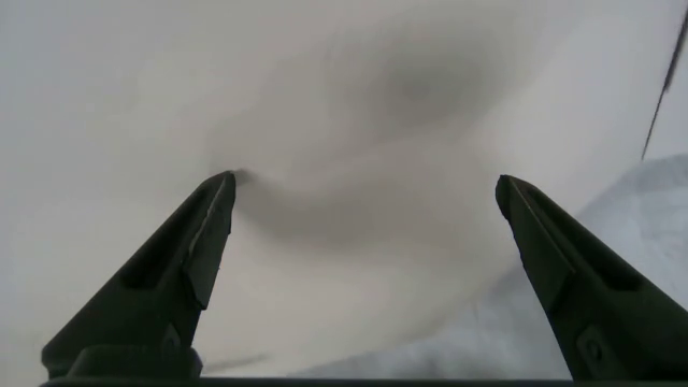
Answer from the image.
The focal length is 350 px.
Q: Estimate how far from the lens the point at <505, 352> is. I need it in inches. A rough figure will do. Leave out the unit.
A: 25
